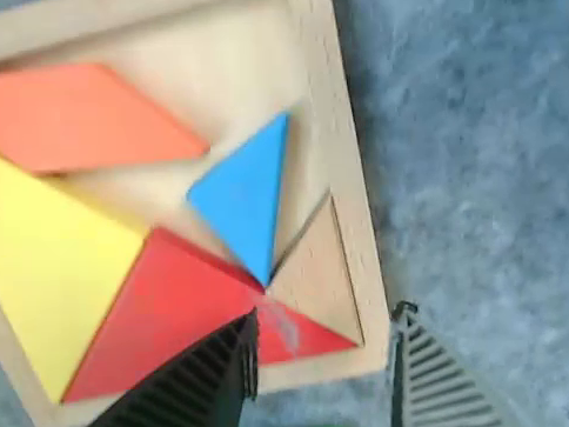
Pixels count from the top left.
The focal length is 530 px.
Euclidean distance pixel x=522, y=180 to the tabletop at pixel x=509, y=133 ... 1.5 centimetres
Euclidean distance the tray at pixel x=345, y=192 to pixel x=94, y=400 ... 11.1 centimetres
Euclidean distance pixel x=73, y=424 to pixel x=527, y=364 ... 15.7 centimetres
